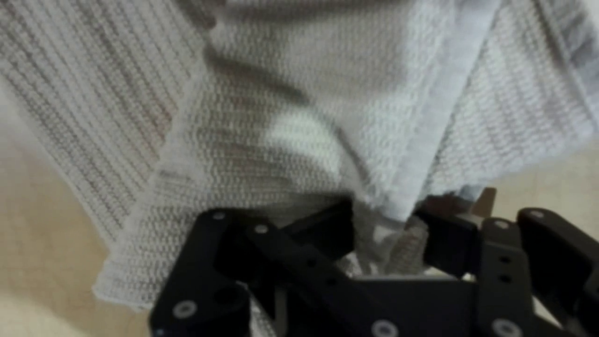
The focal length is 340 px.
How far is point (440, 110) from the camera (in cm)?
12.2
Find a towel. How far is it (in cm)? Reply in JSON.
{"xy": [271, 106], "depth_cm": 12.4}
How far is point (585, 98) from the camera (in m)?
0.121
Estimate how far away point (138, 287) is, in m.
0.134
